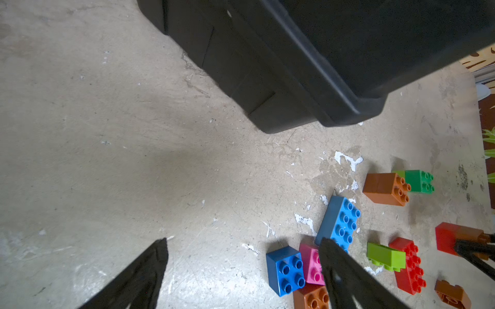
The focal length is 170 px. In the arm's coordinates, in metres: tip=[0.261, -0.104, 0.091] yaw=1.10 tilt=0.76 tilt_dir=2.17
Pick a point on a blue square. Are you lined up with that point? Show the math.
Blue square: at (284, 262)
Spot straight below the gripper: (211, 222)
Offset right in the picture ≈ 0.070 m
Offset up in the picture ≈ -0.039 m
Picture right, in the arm's axes = (cos(yaw), sin(yaw)) = (cos(1.10), sin(1.10)) = (0.454, 0.891)
Picture up, in the arm's axes = (-sin(yaw), cos(yaw)) = (-0.891, 0.454)
Move = offset right * picture right + offset up * picture up = 0.070 * (0.454, 0.891) + (-0.039) * (-0.891, 0.454) = (0.067, 0.045) m
Goal = tip + move = (0.261, -0.104) + (0.067, 0.045) = (0.328, -0.059) m
Distance to move = sqrt(0.067^2 + 0.045^2) = 0.081 m
Lined up (within 0.02 m)? 0.081 >= 0.02, so no
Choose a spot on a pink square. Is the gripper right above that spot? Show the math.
Pink square: at (310, 256)
Spot straight below the gripper: (211, 222)
Offset right in the picture ≈ 0.103 m
Offset up in the picture ≈ -0.039 m
Picture right, in the arm's axes = (cos(yaw), sin(yaw)) = (cos(1.10), sin(1.10)) = (0.454, 0.891)
Picture up, in the arm's axes = (-sin(yaw), cos(yaw)) = (-0.891, 0.454)
Move = offset right * picture right + offset up * picture up = 0.103 * (0.454, 0.891) + (-0.039) * (-0.891, 0.454) = (0.082, 0.074) m
Goal = tip + move = (0.261, -0.104) + (0.082, 0.074) = (0.343, -0.030) m
Distance to move = sqrt(0.082^2 + 0.074^2) = 0.110 m
Lined up (within 0.02 m)? 0.110 >= 0.02, so no
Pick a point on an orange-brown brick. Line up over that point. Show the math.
Orange-brown brick: at (385, 188)
Spot straight below the gripper: (211, 222)
Offset right in the picture ≈ 0.231 m
Offset up in the picture ≈ 0.027 m
Picture right, in the arm's axes = (cos(yaw), sin(yaw)) = (cos(1.10), sin(1.10)) = (0.454, 0.891)
Picture up, in the arm's axes = (-sin(yaw), cos(yaw)) = (-0.891, 0.454)
Move = offset right * picture right + offset up * picture up = 0.231 * (0.454, 0.891) + 0.027 * (-0.891, 0.454) = (0.081, 0.218) m
Goal = tip + move = (0.261, -0.104) + (0.081, 0.218) = (0.342, 0.114) m
Distance to move = sqrt(0.081^2 + 0.218^2) = 0.233 m
Lined up already (within 0.02 m)? 0.233 >= 0.02, so no
